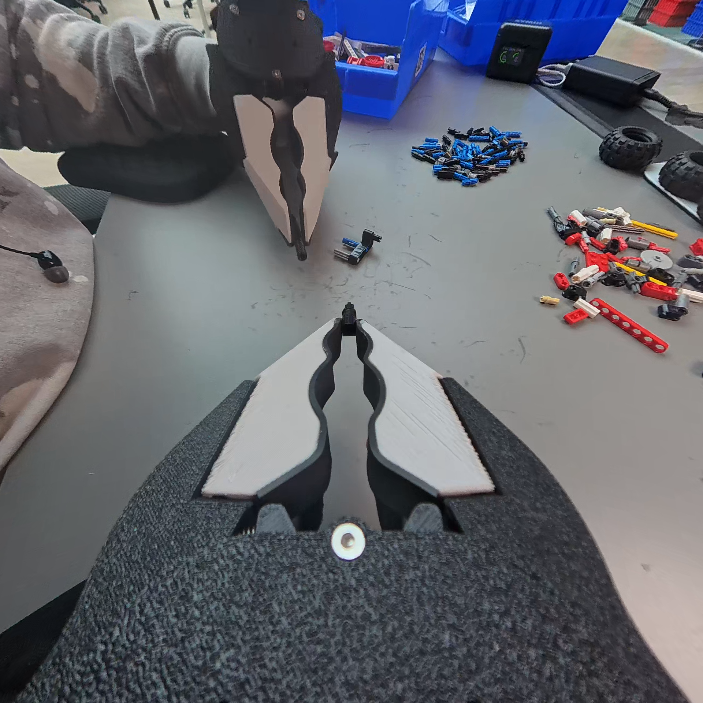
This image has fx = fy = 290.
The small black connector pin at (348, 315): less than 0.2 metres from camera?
yes
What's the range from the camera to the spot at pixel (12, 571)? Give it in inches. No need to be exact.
It's about 5 inches away.
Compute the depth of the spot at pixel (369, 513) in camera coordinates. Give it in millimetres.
It's 153 millimetres away.
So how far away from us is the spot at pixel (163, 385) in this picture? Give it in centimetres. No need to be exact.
19 centimetres from the camera.
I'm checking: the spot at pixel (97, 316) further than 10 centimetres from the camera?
yes
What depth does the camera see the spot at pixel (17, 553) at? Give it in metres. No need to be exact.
0.14 metres.
